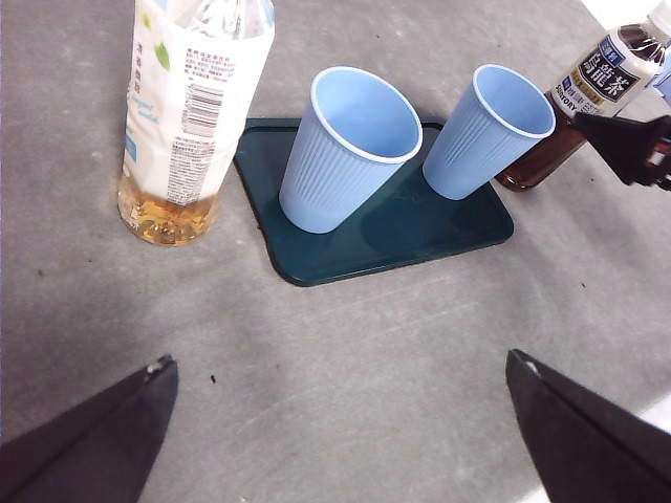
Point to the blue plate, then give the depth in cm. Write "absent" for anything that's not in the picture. absent
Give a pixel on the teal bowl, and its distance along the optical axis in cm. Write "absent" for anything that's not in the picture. absent
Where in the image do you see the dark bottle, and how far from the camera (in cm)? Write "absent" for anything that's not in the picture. <602, 69>, 40.6 cm
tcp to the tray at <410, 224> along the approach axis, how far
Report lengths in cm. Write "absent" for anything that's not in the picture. 31.5 cm
